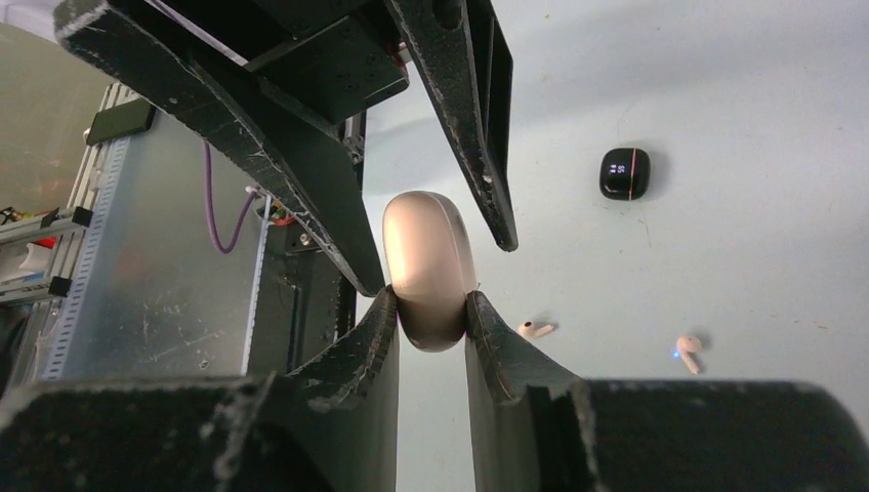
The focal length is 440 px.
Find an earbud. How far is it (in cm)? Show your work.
Position in the image: (689, 345)
Edges: (689, 335), (689, 369)
Size in the image = 369 - 335 = 34 px
Real size ~ 2.8 cm
Depth = focal length * real size / size in the image = 440 * 2.8 / 34 = 36.2 cm
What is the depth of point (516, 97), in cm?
51.8
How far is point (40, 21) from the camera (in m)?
0.330
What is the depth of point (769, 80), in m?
0.421
